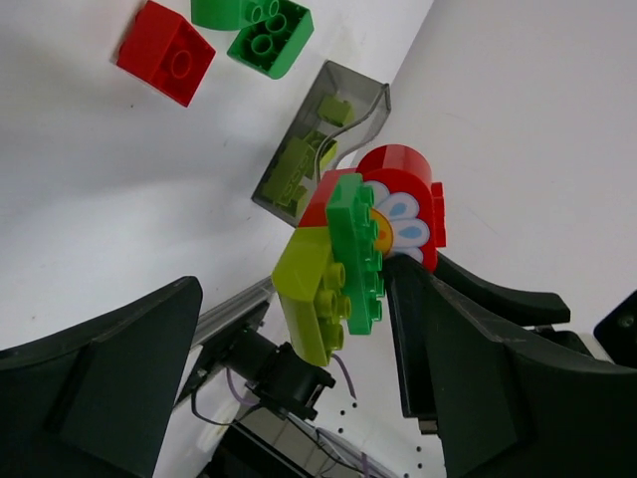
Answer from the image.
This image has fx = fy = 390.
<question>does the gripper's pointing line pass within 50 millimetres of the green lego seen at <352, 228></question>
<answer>Yes.</answer>
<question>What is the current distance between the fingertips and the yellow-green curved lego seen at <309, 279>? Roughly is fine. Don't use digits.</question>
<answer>Sixteen millimetres.</answer>
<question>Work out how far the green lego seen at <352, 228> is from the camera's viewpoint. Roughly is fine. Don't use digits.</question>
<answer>One hundred forty-four millimetres.</answer>
